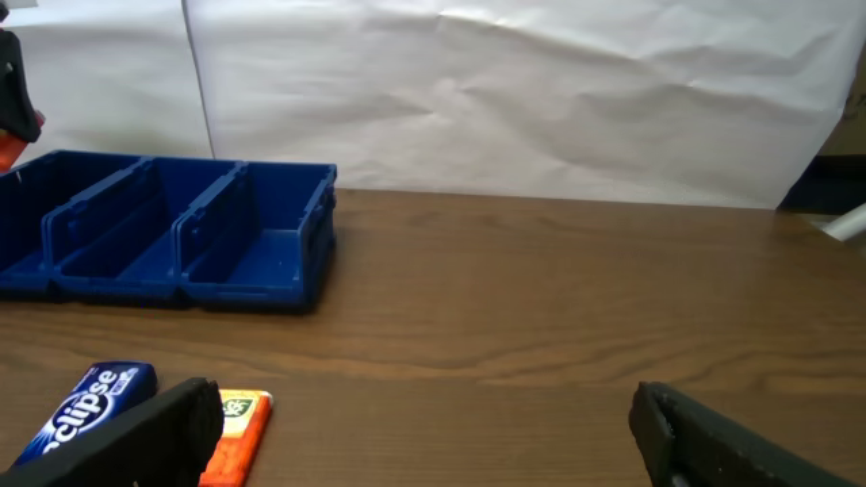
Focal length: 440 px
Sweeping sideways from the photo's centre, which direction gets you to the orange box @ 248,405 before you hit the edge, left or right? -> left
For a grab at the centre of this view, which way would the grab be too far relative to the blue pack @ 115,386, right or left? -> right
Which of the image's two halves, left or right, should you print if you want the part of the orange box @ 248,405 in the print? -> left
